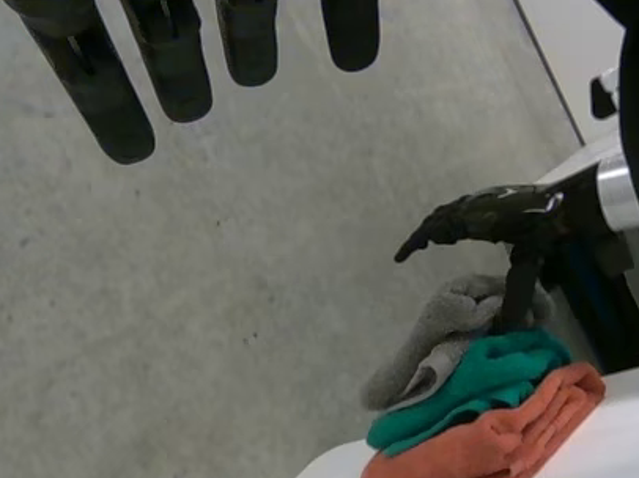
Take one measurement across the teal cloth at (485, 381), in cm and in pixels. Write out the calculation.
Real span ≈ 19.5 cm
Endpoints: (392, 455), (546, 334)
Apparent span = sqrt((546 - 392)^2 + (455 - 334)^2) = 196 px
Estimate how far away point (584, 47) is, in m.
2.27
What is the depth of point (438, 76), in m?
1.72
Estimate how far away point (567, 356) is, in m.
0.63
